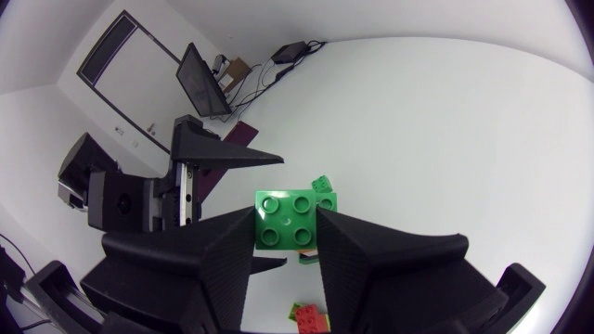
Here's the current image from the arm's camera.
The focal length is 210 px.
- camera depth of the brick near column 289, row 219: 104 millimetres.
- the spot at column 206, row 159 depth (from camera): 145 millimetres.
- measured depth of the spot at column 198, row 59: 801 millimetres.
